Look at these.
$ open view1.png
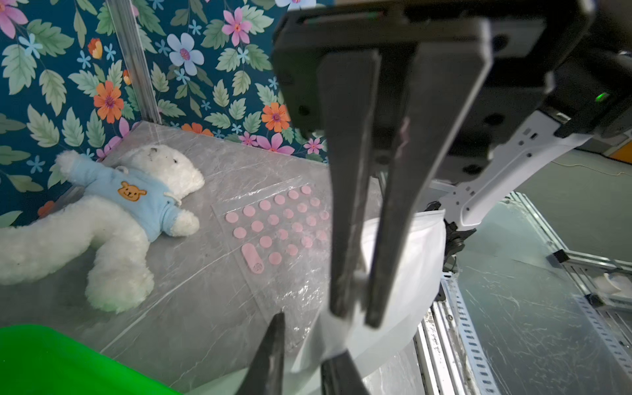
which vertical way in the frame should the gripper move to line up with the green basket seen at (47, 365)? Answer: Down
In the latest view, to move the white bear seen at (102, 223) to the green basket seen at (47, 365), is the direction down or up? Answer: Down
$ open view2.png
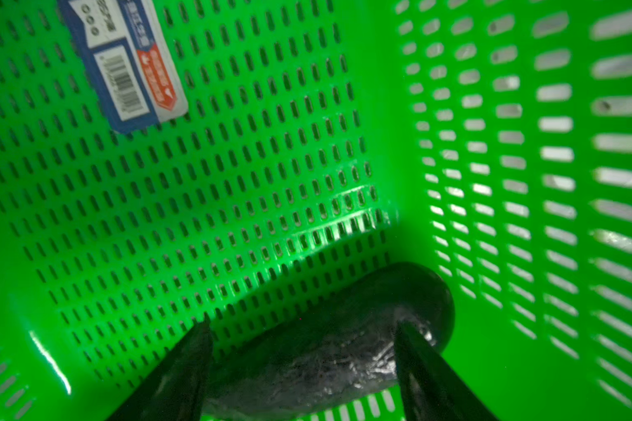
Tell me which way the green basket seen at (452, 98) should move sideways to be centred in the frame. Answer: Left
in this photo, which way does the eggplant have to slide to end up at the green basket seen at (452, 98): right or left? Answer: Right
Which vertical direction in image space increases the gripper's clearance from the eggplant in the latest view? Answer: Up
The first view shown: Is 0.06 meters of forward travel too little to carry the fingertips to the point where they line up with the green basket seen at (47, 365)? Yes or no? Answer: Yes
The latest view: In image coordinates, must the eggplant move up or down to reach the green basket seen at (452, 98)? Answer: Up
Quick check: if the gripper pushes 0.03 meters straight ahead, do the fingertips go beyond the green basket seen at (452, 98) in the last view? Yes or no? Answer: No
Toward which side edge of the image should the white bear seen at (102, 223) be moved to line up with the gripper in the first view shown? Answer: Right
